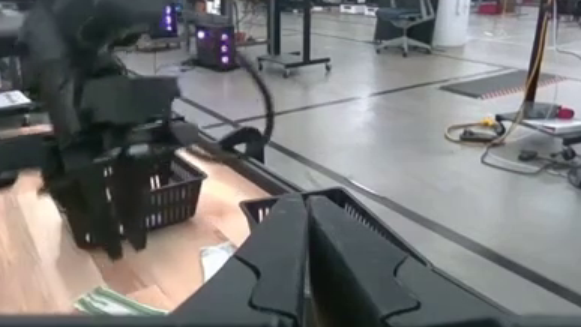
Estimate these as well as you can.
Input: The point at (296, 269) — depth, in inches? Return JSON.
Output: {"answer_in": 2.8}
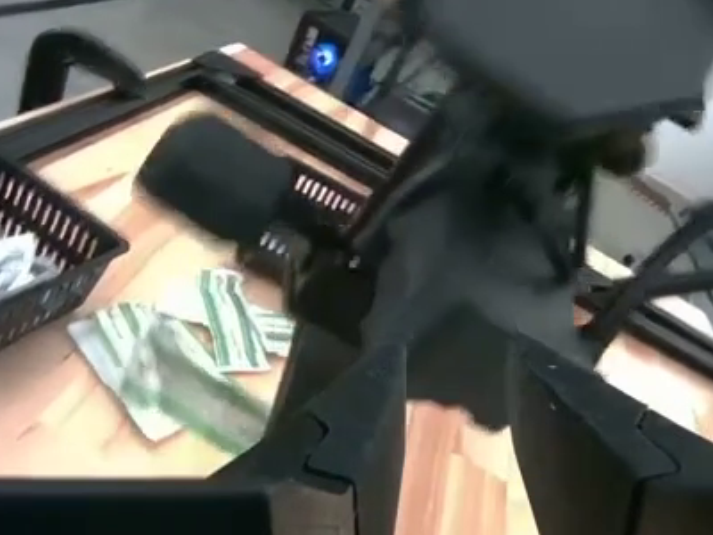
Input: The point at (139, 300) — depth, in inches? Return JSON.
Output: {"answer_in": 14.9}
